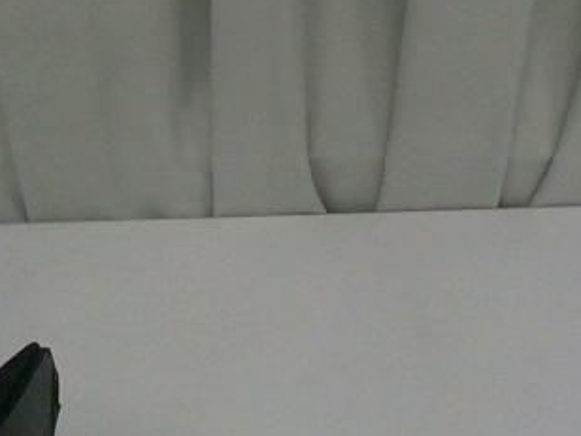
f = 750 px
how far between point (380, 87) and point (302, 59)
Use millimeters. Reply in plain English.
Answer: Around 65 mm.
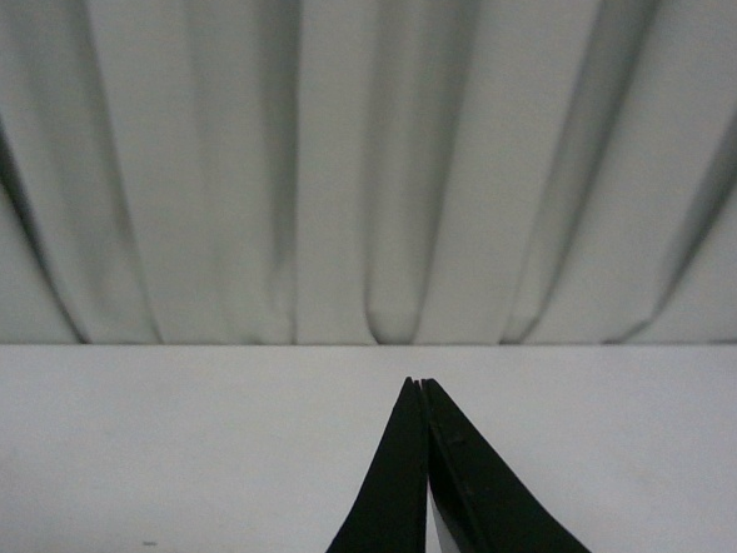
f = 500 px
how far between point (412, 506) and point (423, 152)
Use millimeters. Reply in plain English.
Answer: Around 370 mm.
